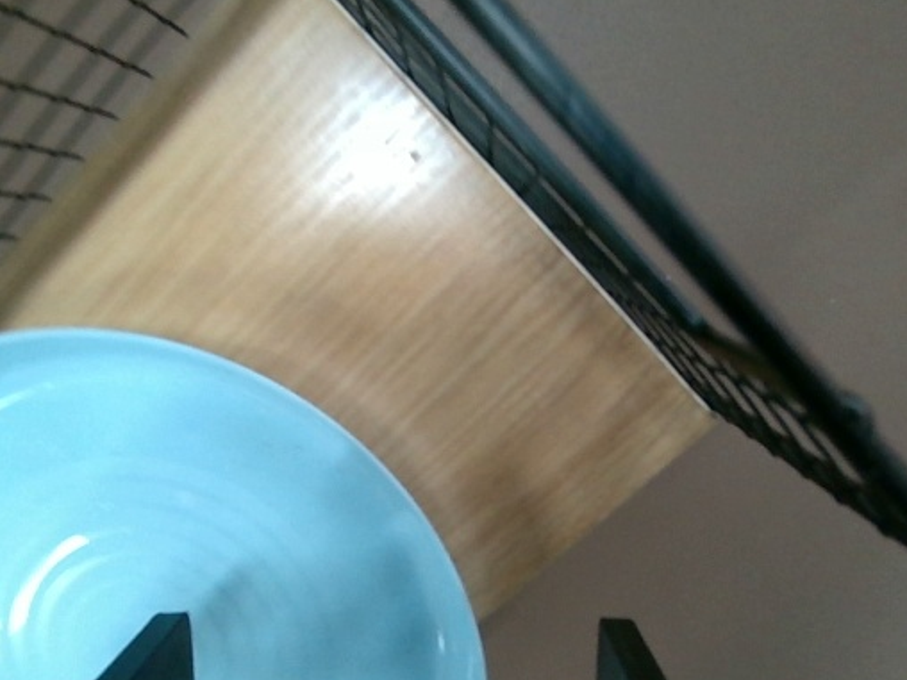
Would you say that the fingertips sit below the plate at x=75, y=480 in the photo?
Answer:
yes
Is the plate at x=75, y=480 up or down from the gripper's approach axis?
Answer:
up
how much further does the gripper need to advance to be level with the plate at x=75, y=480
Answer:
approximately 1.5 cm
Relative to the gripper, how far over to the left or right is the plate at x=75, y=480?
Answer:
8.3 cm to the left
